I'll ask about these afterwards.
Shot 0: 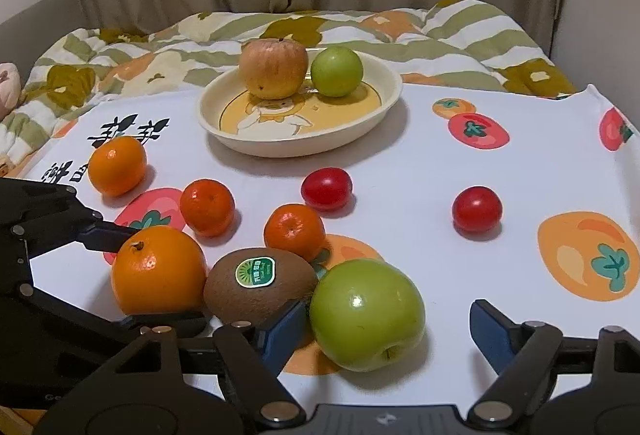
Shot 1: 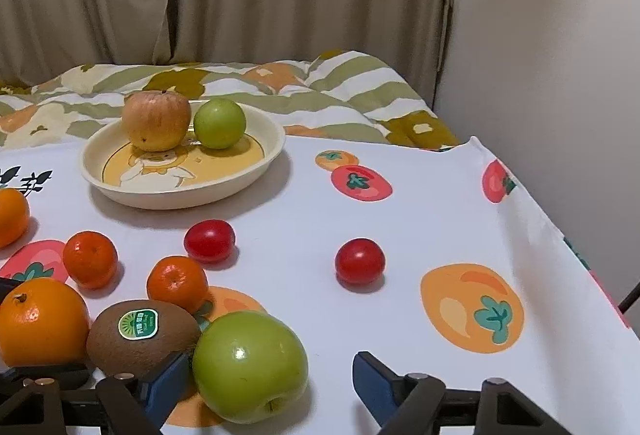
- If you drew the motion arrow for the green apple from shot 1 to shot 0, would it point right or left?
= right
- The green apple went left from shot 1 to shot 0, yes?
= no
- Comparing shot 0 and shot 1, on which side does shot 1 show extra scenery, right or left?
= right
